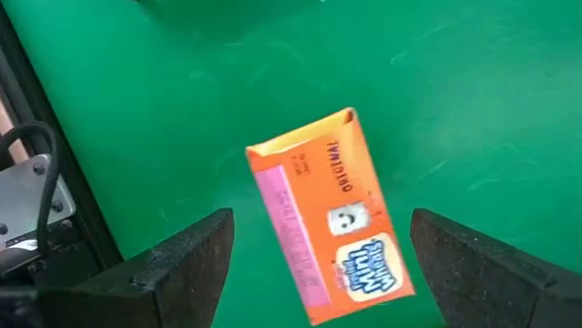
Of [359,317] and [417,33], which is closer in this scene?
[417,33]

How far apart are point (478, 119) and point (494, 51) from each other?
45mm

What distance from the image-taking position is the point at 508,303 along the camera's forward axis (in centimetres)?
6.4

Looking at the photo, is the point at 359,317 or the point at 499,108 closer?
the point at 499,108

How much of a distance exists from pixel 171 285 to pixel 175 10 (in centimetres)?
21.3

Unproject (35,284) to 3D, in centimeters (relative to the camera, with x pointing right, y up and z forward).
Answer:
(-16.3, -7.6, 20.3)

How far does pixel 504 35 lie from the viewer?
20.7 cm

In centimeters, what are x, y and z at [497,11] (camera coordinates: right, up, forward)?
(13.4, 9.9, 20.5)

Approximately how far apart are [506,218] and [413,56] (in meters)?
0.133

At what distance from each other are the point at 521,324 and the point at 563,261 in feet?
0.746

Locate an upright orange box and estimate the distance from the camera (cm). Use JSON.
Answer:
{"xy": [331, 217], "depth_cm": 11.1}

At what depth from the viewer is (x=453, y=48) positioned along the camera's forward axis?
0.211m

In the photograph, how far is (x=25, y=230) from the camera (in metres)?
0.239

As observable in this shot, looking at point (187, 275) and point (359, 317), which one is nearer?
point (187, 275)

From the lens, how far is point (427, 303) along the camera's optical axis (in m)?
0.240

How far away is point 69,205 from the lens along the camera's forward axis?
0.764 ft

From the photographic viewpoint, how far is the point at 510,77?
210mm

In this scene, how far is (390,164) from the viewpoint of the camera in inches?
8.90
